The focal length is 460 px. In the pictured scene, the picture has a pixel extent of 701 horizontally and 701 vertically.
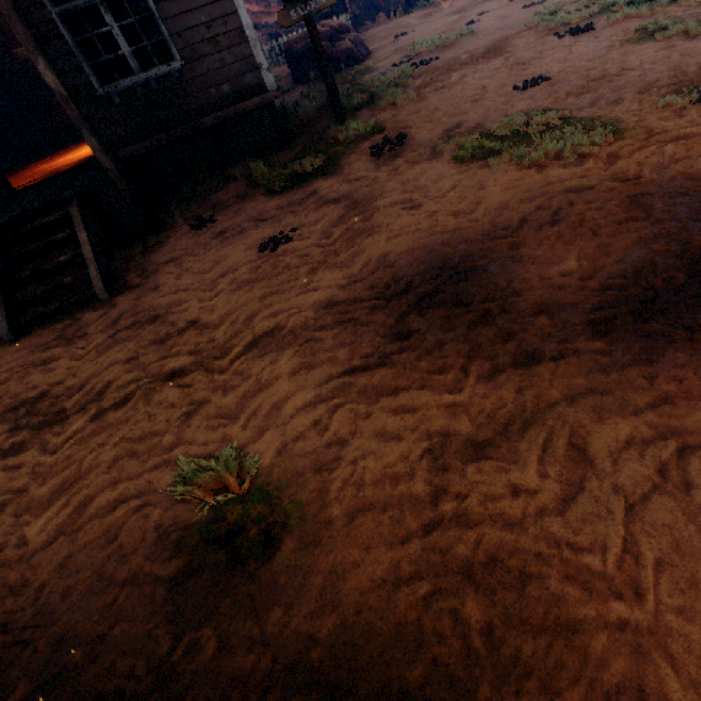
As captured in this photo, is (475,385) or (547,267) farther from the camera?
(547,267)

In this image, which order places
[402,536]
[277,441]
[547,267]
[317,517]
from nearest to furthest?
[402,536] < [317,517] < [277,441] < [547,267]

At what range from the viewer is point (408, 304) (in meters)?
3.80

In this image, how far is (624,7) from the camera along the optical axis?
9528 mm

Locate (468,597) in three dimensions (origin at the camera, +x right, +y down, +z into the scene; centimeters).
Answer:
(51, 105, 196)

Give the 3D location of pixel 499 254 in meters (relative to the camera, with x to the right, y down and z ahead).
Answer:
(1.33, -0.84, 3.96)

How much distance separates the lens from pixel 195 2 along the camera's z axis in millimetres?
7645

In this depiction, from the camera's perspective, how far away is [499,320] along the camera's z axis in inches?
129

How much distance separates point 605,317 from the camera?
2974 millimetres

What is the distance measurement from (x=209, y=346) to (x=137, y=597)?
2233 mm

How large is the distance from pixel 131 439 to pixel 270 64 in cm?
2173

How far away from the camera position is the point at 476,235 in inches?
170

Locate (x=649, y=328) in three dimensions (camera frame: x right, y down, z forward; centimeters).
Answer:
(190, -14, 278)

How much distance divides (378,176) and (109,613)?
5.62 m

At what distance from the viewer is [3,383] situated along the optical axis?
5.17m

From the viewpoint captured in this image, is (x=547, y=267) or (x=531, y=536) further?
(x=547, y=267)

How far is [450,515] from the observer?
89.4 inches

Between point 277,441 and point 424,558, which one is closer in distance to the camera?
point 424,558

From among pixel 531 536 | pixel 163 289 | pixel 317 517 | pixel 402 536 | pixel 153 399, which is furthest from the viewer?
pixel 163 289

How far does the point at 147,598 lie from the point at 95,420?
6.44 ft

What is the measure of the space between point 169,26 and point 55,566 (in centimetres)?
816

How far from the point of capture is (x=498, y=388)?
2789 mm

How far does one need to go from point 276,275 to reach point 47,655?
3.52 metres
